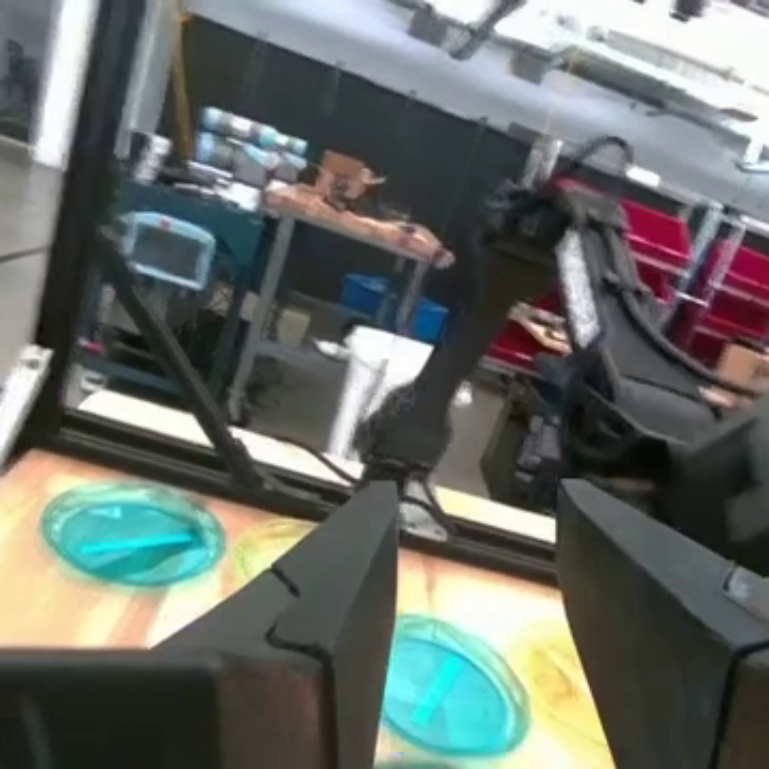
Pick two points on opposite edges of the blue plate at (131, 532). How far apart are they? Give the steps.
True span ≈ 15.0 cm
Edge pixels: (43, 535), (223, 535)
Span in pixels = 223 - 43 = 180 px
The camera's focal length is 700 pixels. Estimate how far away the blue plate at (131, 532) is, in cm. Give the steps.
Distance = focal length × true span / span in pixels = 700 × 15.0 / 180 = 58.3 cm
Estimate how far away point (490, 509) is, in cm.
89.3
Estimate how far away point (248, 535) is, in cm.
67.0
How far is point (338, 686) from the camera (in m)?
0.06
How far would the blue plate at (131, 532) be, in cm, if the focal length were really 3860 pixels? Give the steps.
Distance = focal length × true span / span in pixels = 3860 × 15.0 / 180 = 321.7 cm
